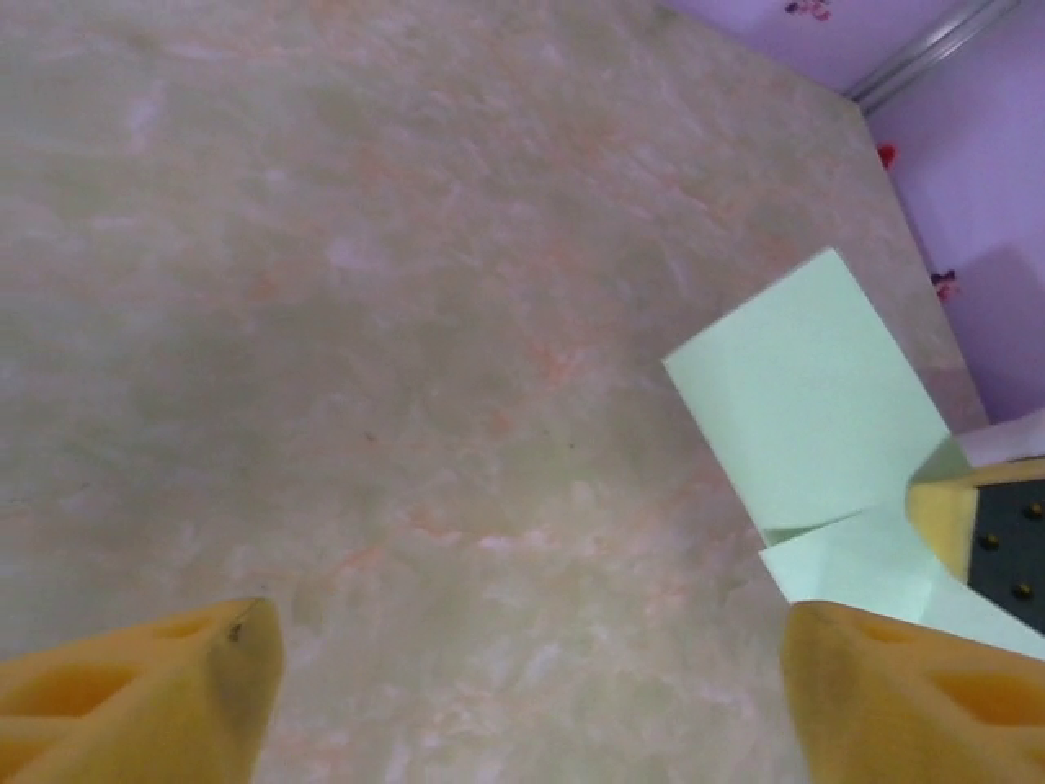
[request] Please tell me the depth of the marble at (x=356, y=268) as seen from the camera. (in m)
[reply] 0.302 meters
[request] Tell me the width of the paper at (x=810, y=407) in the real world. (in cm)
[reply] 8.7 centimeters
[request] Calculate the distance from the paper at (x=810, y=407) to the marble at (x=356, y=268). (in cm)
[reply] 21.2 centimeters
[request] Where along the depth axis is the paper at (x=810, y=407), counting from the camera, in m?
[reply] 0.269 meters
